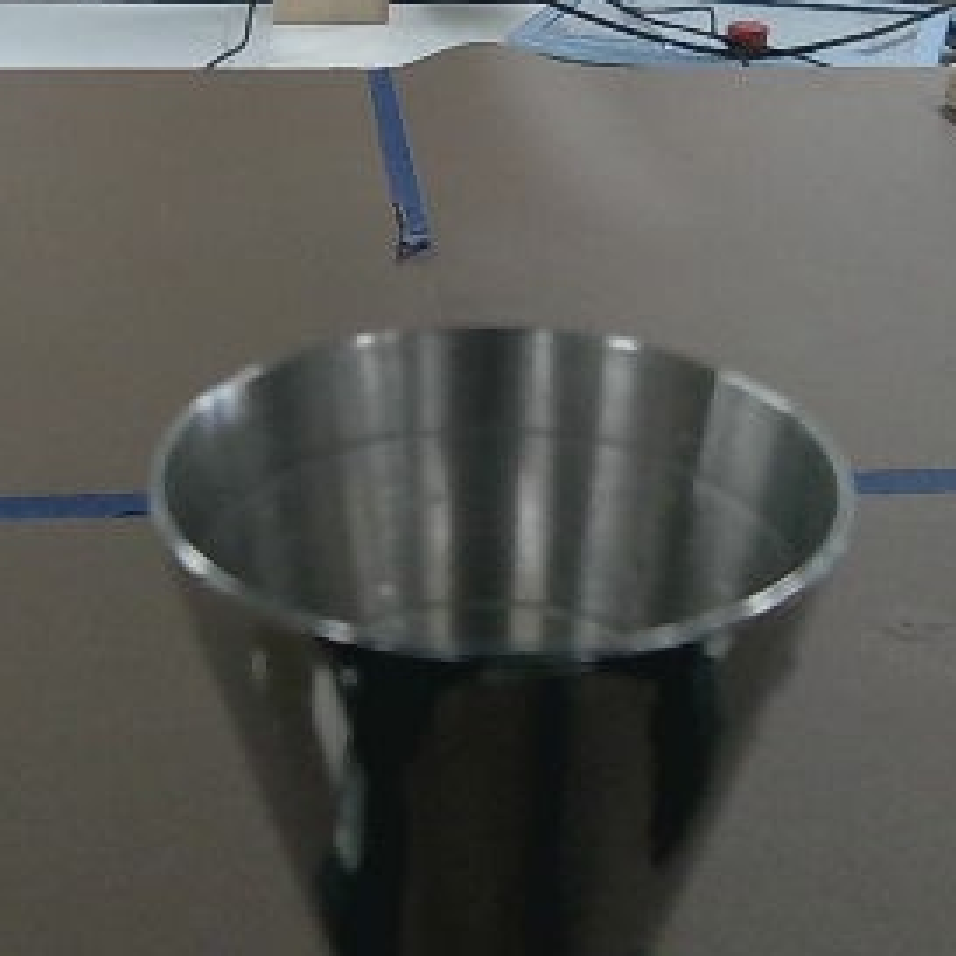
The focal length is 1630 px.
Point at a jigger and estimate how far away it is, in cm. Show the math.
Position in the image: (495, 572)
Endpoints: (313, 904), (575, 338)
Size in pixels = √((575 − 313)² + (904 − 338)²) = 624 px
Actual size ≈ 5.8 cm
Depth = focal length × actual size ÷ size in pixels = 1630 × 5.8 ÷ 624 = 15.2 cm
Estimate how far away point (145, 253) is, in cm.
49.7
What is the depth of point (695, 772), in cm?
13.2
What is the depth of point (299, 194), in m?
0.56
